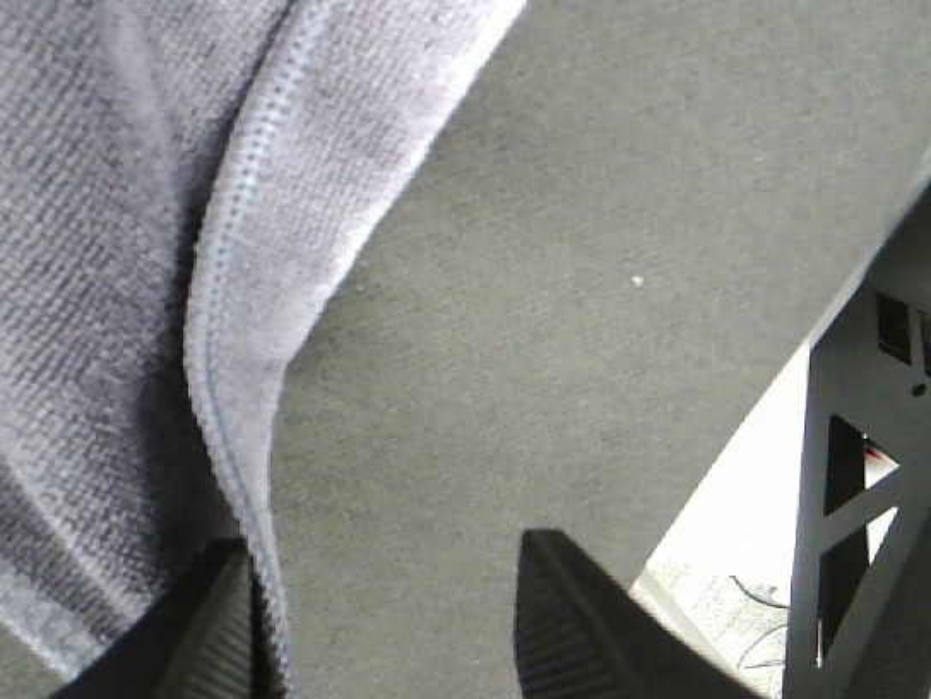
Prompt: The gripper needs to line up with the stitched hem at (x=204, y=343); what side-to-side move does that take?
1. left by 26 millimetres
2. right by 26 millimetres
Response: 1

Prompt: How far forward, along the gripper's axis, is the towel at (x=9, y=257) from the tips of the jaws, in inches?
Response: 0.4 inches

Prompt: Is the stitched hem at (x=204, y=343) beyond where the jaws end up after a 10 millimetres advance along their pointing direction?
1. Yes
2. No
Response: 1

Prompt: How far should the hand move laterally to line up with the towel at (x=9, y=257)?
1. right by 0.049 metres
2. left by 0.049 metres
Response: 2

